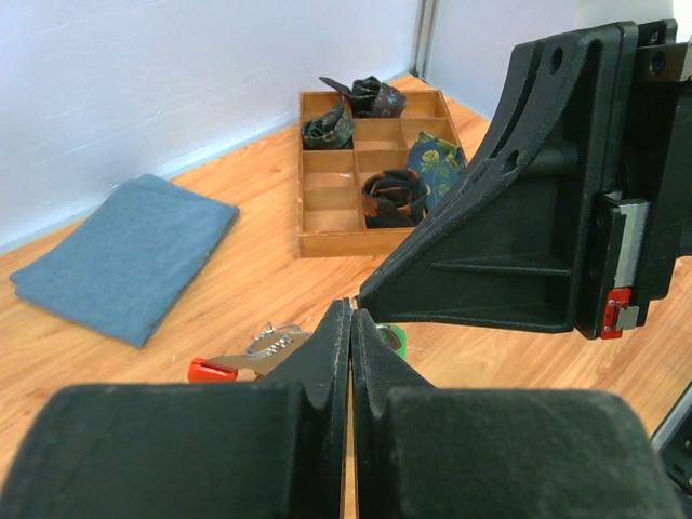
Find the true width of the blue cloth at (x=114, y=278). About 23.6 centimetres across.
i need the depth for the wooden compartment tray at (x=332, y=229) Roughly 61.8 centimetres.
